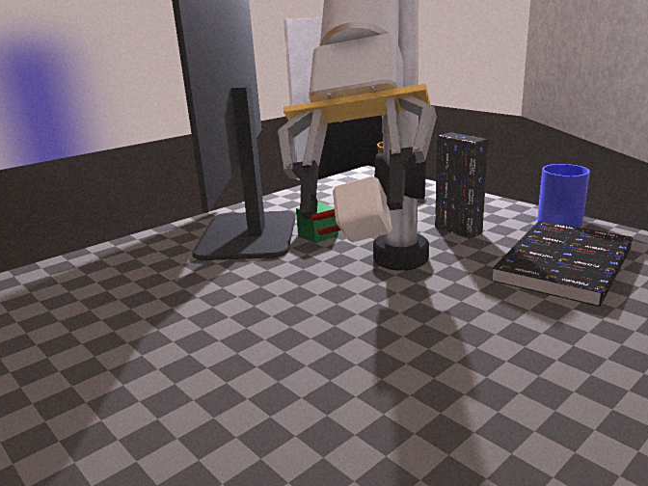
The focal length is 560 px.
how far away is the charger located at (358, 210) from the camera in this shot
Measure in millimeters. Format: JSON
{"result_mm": 372}

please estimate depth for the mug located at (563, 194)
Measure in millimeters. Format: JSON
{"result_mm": 1014}

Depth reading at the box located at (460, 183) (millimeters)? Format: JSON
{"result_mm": 1001}

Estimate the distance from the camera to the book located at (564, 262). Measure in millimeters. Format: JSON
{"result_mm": 858}

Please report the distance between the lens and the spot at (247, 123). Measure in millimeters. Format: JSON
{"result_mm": 984}

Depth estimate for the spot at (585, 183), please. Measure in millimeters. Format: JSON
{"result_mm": 1013}

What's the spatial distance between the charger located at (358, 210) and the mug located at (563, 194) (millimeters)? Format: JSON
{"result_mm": 770}

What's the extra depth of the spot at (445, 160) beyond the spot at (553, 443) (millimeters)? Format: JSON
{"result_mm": 475}

